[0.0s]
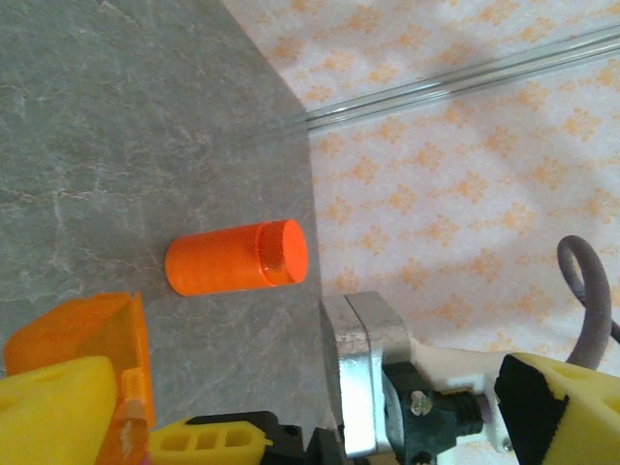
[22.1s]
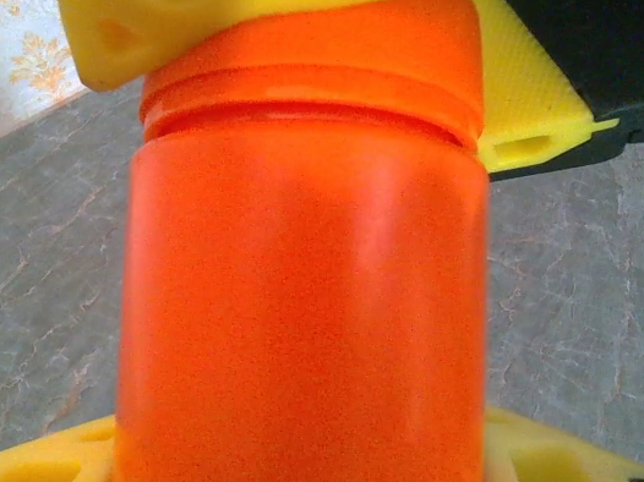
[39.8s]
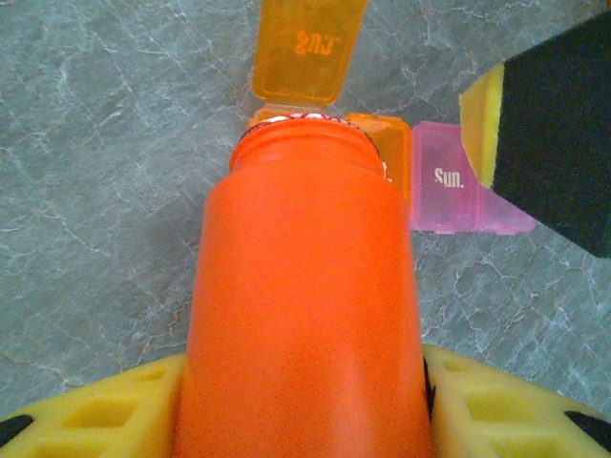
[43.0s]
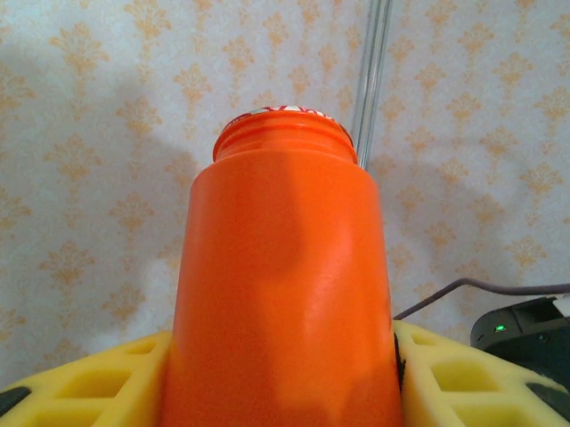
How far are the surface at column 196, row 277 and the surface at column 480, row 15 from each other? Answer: 30.1 in
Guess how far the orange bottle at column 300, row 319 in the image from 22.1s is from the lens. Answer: 2.1 in
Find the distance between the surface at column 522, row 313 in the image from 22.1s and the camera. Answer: 12.1 in
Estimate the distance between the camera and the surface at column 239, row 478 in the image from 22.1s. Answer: 2.1 in
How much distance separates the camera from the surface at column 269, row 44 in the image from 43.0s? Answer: 22.5 in
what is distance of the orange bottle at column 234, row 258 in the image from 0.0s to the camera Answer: 11.5 in
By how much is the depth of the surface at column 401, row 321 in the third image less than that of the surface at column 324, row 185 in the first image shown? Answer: 28.0 in
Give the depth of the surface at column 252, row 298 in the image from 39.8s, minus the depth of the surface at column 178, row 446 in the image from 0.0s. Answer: -3.3 in
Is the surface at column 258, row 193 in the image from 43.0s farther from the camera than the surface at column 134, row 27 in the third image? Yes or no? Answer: No
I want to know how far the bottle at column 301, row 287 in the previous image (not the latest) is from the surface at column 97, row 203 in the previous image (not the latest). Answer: 3.7 in
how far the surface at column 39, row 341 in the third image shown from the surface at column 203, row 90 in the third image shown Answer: 4.0 in
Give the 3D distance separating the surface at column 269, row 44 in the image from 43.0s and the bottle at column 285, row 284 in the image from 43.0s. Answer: 23.0 in
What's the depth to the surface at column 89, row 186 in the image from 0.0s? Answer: 10.2 in
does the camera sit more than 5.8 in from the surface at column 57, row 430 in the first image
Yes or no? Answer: No
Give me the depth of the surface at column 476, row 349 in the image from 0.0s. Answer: 25.0 in
